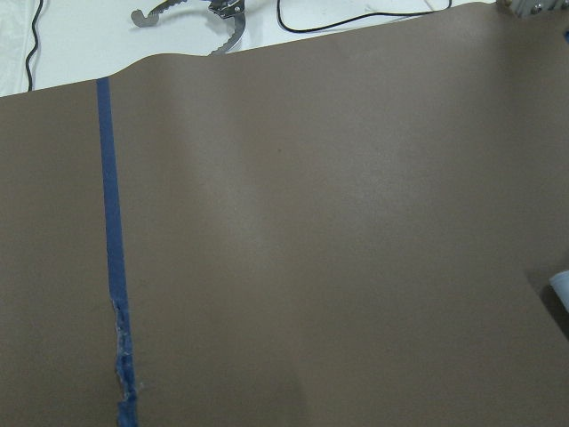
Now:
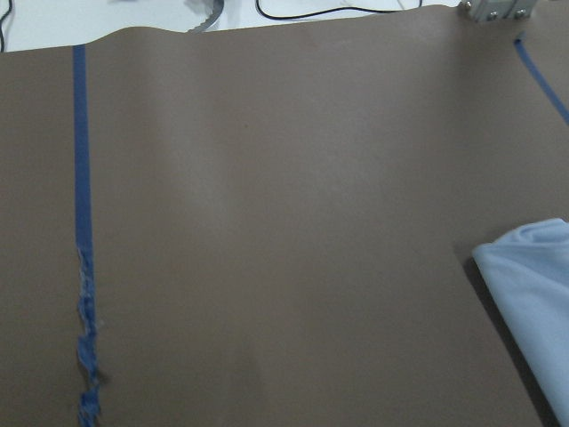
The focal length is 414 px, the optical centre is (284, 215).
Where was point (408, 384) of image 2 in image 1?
out of view
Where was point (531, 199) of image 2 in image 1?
out of view
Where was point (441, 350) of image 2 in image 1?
out of view
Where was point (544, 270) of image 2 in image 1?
out of view
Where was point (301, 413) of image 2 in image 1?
out of view
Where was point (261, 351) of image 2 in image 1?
out of view
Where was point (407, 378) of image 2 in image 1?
out of view
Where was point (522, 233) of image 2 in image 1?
out of view
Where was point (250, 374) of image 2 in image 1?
out of view
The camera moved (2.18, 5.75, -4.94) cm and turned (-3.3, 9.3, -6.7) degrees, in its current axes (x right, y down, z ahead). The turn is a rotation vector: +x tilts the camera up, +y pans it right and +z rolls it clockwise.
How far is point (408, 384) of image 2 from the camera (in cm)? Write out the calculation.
Match in image 1: out of view, so can't triangulate
Depth ≈ 25.5 cm
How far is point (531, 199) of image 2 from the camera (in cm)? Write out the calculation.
Match in image 1: out of view, so can't triangulate
Depth ≈ 34.2 cm
